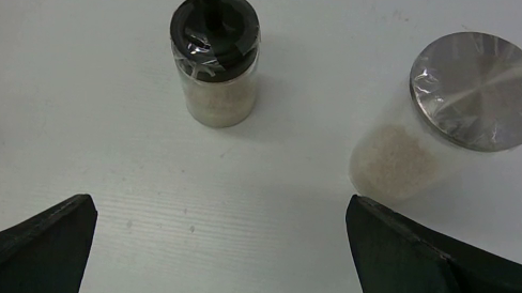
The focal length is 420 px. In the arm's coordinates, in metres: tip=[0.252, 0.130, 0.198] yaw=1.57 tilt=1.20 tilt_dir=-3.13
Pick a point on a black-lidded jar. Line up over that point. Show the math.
Black-lidded jar: at (214, 50)
Where the gripper would land: (232, 256)
Offset right in the image ~ -0.007 m
Offset up in the image ~ 0.121 m
Image right, in the arm's axes = (cos(yaw), sin(yaw)) = (cos(1.57), sin(1.57)) = (0.001, 1.000)
Image up, in the arm's axes = (-sin(yaw), cos(yaw)) = (-1.000, 0.001)
Move = offset right * image right + offset up * image up = -0.007 * (0.001, 1.000) + 0.121 * (-1.000, 0.001) = (-0.121, -0.007) m
Goal = tip + move = (0.252, 0.130) + (-0.121, -0.007) = (0.131, 0.123) m
Length of the move = sqrt((-0.121)**2 + (-0.007)**2) = 0.121 m
Already lined up (within 0.02 m)? 0.121 >= 0.02, so no
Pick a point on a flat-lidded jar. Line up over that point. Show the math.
Flat-lidded jar: at (478, 93)
Where the gripper would land: (232, 256)
Offset right in the image ~ 0.129 m
Offset up in the image ~ 0.064 m
Image right, in the arm's axes = (cos(yaw), sin(yaw)) = (cos(1.57), sin(1.57)) = (0.001, 1.000)
Image up, in the arm's axes = (-sin(yaw), cos(yaw)) = (-1.000, 0.001)
Move = offset right * image right + offset up * image up = 0.129 * (0.001, 1.000) + 0.064 * (-1.000, 0.001) = (-0.064, 0.129) m
Goal = tip + move = (0.252, 0.130) + (-0.064, 0.129) = (0.188, 0.259) m
Length of the move = sqrt((-0.064)**2 + 0.129**2) = 0.144 m
Already lined up (within 0.02 m)? 0.144 >= 0.02, so no
